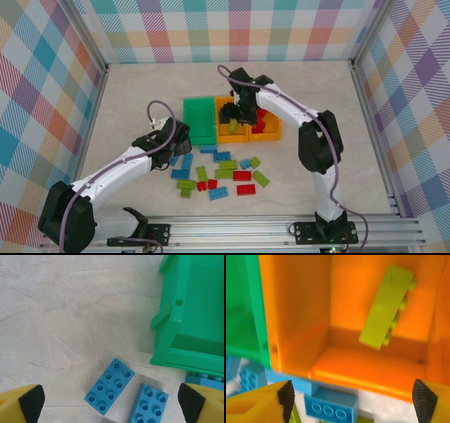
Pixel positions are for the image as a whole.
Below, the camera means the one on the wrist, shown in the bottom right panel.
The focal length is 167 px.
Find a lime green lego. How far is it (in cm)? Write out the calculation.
Position in the image: (388, 307)
Opposite edges: (372, 347), (404, 268)
Size in pixels = √((404 - 372)² + (347 - 268)²) = 85 px
Physical size ≈ 6.5 cm
Distance from the camera = focal length × physical size / size in pixels = 167 × 6.5 / 85 = 12.8 cm
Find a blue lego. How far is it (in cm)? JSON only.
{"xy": [330, 406], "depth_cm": 19.4}
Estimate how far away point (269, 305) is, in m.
0.101
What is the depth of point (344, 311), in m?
0.169
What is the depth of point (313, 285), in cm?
13.4
